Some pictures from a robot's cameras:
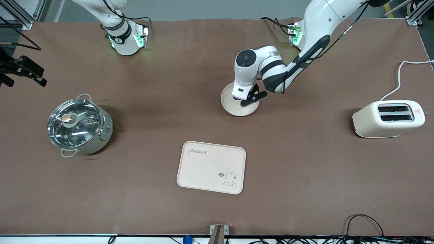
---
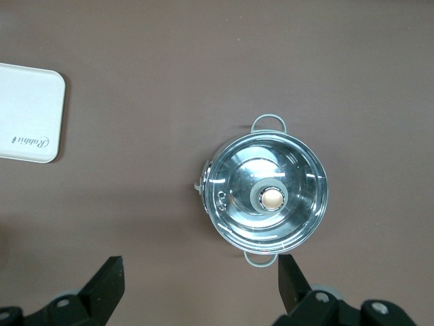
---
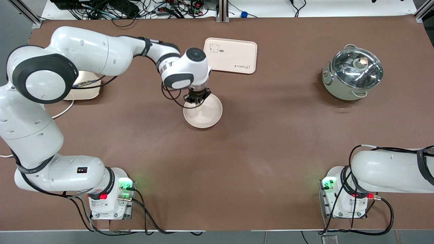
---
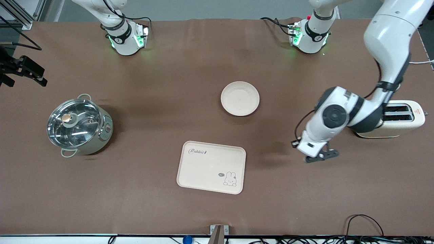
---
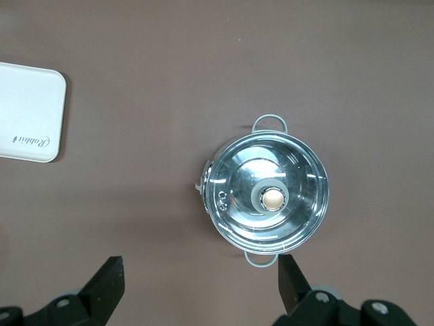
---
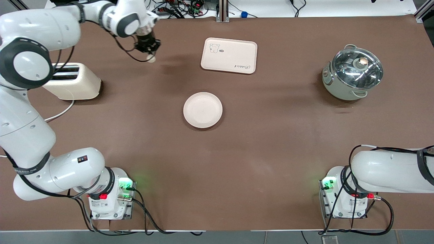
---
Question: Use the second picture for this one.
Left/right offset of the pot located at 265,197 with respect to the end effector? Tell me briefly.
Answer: Approximately 9.6 centimeters to the right.

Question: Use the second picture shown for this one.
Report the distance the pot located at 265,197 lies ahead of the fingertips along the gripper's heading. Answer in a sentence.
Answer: It's 29.9 centimeters.

